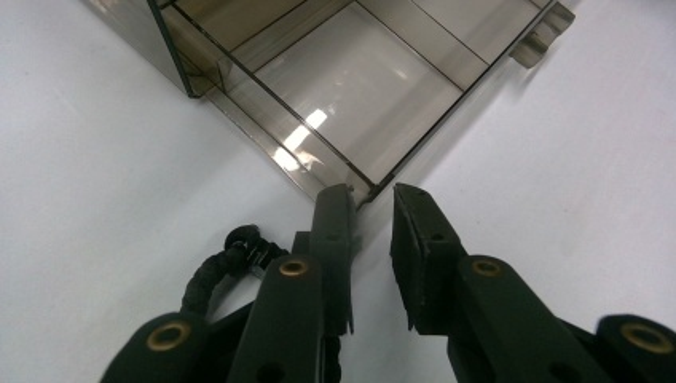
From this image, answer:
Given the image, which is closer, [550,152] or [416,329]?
[416,329]

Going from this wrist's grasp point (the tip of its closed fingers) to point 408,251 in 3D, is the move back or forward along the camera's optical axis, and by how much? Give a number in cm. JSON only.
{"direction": "back", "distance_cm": 3.4}

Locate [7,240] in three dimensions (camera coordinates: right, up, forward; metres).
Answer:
(-0.100, -0.015, 0.104)

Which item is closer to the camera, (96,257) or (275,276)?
(275,276)

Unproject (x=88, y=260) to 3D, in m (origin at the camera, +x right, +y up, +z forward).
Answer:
(-0.076, -0.021, 0.105)

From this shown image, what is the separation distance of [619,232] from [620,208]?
11 millimetres

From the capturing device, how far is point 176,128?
0.405ft

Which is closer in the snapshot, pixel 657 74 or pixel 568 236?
pixel 568 236

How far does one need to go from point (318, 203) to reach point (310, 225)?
3.4cm

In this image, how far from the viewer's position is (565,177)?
0.460 feet

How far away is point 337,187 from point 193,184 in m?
0.05

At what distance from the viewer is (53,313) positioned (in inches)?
3.90

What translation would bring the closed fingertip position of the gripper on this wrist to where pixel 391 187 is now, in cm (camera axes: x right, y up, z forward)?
(1.0, 0.9, 1.2)

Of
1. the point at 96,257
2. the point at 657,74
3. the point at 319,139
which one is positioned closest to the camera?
the point at 96,257

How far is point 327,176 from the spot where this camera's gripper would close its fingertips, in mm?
22

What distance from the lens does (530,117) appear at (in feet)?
0.48

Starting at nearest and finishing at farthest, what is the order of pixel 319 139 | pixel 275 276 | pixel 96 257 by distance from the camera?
pixel 275 276 < pixel 96 257 < pixel 319 139

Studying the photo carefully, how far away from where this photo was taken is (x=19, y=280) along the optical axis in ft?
0.33

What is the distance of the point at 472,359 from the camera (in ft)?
0.21

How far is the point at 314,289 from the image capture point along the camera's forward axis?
61 mm

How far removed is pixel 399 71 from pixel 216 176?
8.6cm

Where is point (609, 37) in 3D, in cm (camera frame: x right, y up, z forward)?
(13.6, 7.7, 17.2)

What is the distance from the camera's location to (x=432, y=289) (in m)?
0.07

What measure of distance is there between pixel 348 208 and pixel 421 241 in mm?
22

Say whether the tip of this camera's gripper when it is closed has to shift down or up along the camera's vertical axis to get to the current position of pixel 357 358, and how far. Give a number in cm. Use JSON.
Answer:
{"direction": "down", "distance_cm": 4.4}

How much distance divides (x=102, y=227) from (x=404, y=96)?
0.12 metres

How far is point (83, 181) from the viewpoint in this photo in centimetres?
11.3
